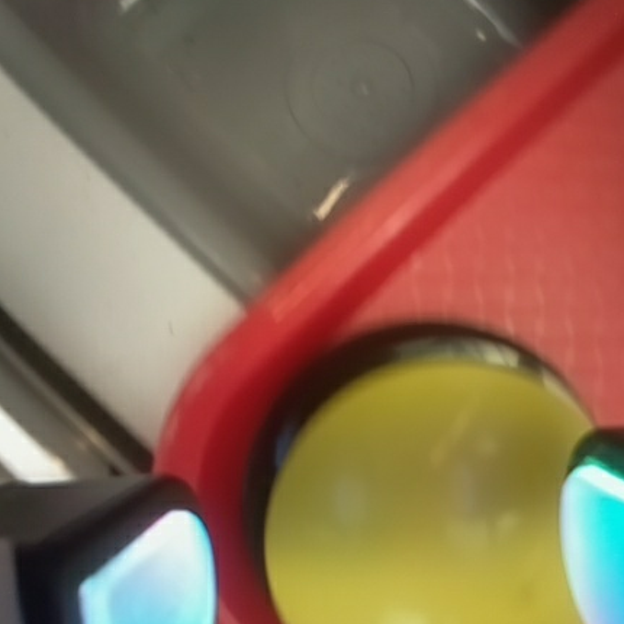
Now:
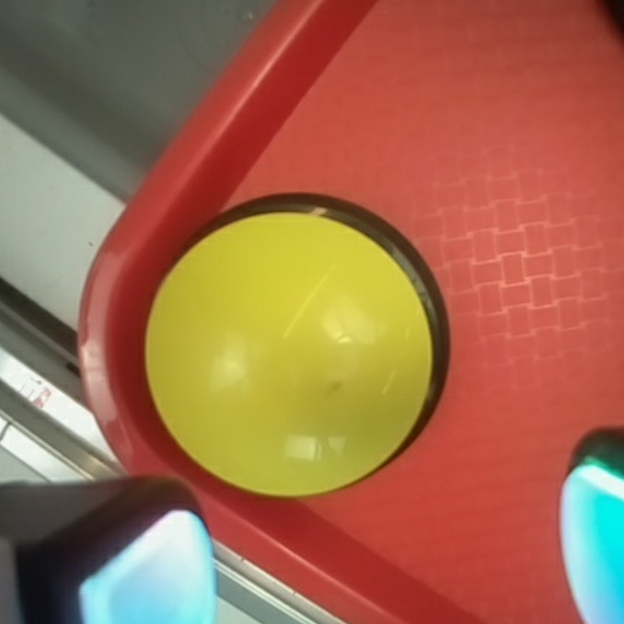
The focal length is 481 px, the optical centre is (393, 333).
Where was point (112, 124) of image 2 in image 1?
[222, 193]
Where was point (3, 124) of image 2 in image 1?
[85, 164]
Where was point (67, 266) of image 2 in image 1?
[135, 350]
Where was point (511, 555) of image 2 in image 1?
out of view
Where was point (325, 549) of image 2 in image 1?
out of view
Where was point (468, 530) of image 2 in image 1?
out of view
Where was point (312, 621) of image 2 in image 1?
out of view
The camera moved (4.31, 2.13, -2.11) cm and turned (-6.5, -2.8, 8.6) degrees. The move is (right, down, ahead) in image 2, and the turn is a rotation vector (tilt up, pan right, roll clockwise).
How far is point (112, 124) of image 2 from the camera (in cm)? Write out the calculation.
In image 1: (222, 193)
Lens distortion: too large to triangulate
Depth ~ 14.4 cm
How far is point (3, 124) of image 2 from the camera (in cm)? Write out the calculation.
In image 1: (85, 164)
Lens distortion: too large to triangulate
Depth ~ 14.2 cm
